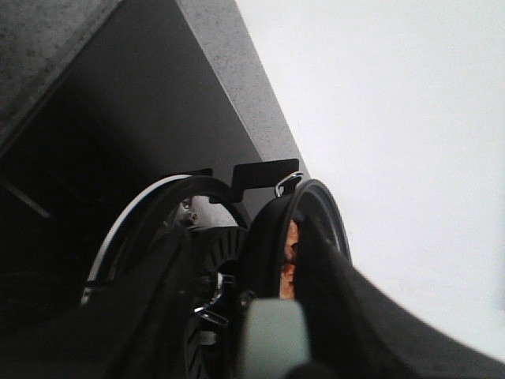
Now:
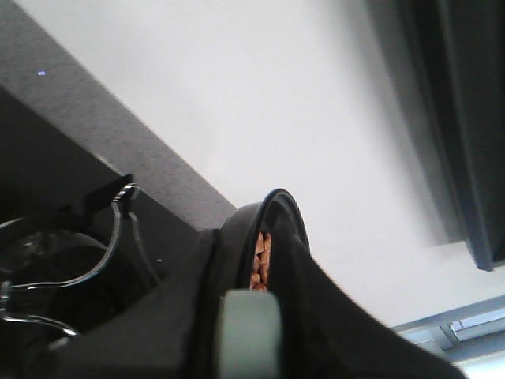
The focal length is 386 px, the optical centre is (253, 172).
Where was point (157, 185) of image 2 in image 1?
hidden
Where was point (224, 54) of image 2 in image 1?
[400, 48]
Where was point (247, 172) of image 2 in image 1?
[354, 176]
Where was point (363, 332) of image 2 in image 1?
on the gripper
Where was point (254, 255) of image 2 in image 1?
on the gripper
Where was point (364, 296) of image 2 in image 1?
hidden
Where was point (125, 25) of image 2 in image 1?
out of view
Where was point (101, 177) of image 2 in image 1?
[240, 144]
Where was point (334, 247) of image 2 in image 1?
[401, 275]
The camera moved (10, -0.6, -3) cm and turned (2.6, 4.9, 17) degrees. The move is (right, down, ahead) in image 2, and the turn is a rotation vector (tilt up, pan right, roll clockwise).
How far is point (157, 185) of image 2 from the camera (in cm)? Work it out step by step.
Match in image 1: hidden, so can't triangulate
Estimated depth ≈ 45.2 cm
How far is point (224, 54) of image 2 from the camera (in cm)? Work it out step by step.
Match in image 1: (400, 48)
Lens distortion: small
Without the rotation = (400, 48) rotated by (-2.6, -4.9, -17) degrees = (324, 38)
Shift in x = 324 − 224 = 100 px
Pixels from centre = 324 − 253 = 71 px
Depth = (focal length × move right − pixels from centre × move ahead) / shift = (386 × 10 − 71 × (-3)) / 100 = (3860 − (-213)) / 100 = 4073 / 100 = 40.7 cm
